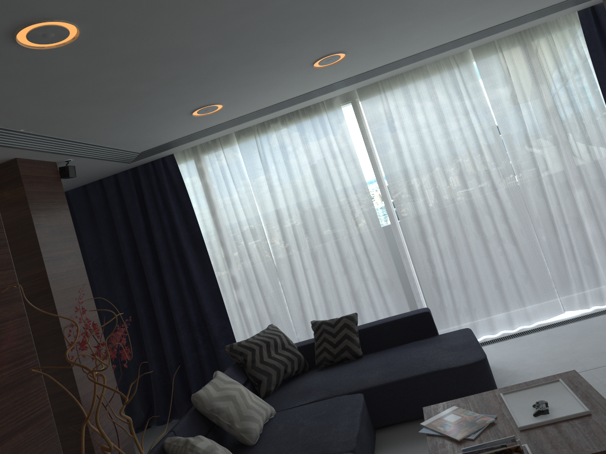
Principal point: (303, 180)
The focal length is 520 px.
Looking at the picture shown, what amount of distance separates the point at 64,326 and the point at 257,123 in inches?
100

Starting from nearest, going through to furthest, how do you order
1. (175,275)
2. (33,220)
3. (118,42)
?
(118,42), (33,220), (175,275)

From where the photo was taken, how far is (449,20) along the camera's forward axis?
376 centimetres

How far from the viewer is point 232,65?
328 centimetres

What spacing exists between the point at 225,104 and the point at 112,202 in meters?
2.01

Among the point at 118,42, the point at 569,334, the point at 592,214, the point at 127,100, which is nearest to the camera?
the point at 118,42

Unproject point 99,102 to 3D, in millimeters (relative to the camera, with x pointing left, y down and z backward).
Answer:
(1248, -477, -3199)

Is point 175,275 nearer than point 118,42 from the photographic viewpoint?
No

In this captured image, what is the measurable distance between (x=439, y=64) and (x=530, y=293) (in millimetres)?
2246

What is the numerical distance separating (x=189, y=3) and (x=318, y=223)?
10.1 ft

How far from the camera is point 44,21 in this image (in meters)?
2.10

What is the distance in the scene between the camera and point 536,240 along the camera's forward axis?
15.4 feet

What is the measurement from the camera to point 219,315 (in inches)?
204

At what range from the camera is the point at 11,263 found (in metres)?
0.93

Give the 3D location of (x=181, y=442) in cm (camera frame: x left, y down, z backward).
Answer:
(60, 130, -258)

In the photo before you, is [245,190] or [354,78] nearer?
[354,78]

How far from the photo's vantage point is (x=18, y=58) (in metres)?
2.34

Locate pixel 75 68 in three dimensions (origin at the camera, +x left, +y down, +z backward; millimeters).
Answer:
(1144, -562, -2629)

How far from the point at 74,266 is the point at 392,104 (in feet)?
10.2

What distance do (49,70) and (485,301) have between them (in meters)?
3.98

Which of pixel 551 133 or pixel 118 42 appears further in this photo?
pixel 551 133

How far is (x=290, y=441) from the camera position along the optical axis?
2.96 m

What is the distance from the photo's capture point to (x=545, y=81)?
473 cm
